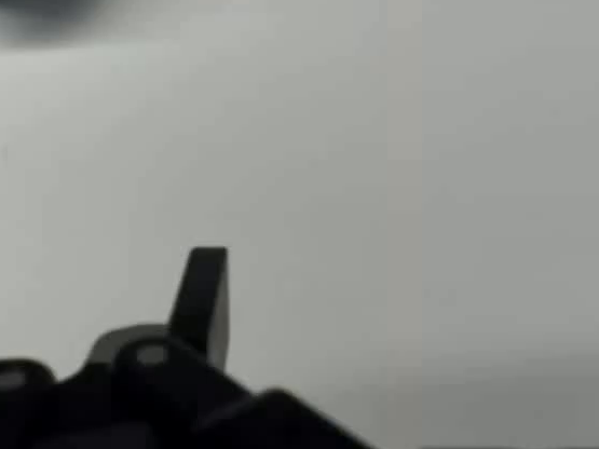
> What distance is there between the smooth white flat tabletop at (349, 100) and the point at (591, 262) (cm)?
Approximately 16.1 cm.
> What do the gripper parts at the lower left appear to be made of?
Rigid plastic or metal
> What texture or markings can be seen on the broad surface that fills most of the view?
The surface appears plain and smooth, with soft shading and no distinct pattern.
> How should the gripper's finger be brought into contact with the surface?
Slowly and with light pressure
